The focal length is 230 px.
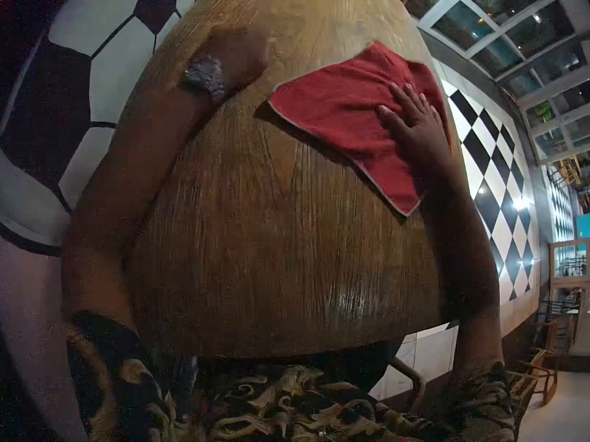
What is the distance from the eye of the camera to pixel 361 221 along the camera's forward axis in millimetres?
297

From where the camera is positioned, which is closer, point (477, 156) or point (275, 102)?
point (275, 102)

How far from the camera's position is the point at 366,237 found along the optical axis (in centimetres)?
29.5

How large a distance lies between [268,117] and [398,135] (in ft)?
0.673

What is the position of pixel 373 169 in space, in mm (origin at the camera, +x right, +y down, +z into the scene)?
(111, -76, 308)

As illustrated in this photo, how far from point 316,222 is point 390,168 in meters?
0.144

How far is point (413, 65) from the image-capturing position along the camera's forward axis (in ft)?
1.193

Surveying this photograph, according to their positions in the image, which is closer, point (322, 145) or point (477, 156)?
point (322, 145)

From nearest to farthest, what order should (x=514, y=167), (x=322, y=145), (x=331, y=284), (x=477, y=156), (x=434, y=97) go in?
(x=331, y=284), (x=322, y=145), (x=434, y=97), (x=477, y=156), (x=514, y=167)

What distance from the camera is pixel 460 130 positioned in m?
1.479

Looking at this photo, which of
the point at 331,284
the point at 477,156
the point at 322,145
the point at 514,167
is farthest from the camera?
the point at 514,167

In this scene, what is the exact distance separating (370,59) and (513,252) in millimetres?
2273

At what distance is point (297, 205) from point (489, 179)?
82.76 inches

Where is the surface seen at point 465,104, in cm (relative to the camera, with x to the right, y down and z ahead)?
(161.0, -118.8, 153.0)

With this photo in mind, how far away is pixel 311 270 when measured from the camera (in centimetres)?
27.2

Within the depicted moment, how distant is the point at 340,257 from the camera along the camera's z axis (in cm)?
28.3

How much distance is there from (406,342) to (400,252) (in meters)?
1.138

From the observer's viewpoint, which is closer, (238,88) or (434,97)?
(238,88)

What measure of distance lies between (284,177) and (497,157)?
8.141 ft

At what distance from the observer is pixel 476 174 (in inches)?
53.76

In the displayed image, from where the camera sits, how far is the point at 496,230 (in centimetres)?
134.0

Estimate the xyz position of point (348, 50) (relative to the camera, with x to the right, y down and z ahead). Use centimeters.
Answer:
(9.0, -34.3, 34.7)

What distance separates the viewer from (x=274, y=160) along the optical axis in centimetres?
28.3
